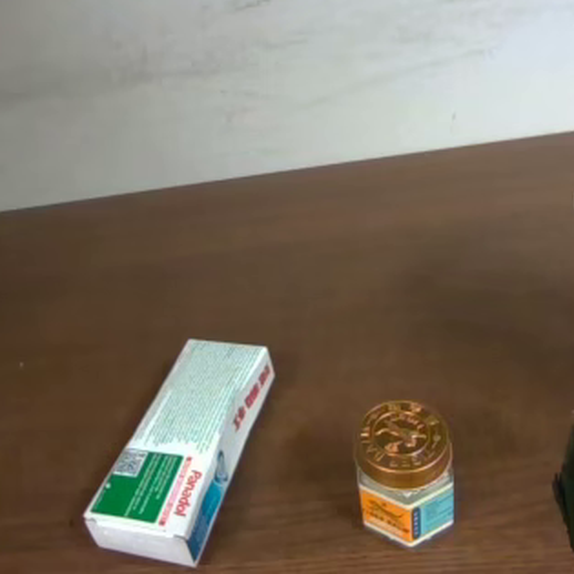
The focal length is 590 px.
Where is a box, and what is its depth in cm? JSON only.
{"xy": [152, 512], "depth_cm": 25.1}
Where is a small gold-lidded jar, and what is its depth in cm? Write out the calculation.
Position in the image: (401, 443)
Opposite edges: (358, 476), (451, 471)
Apparent size = √((451 - 358)² + (476 - 471)²) = 93 px
True size ≈ 3.7 cm
Depth = focal length · true size / apparent size = 590 · 3.7 / 93 = 23.5 cm
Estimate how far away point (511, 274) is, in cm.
40.8
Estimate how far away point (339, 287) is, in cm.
42.7
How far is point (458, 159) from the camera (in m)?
0.581
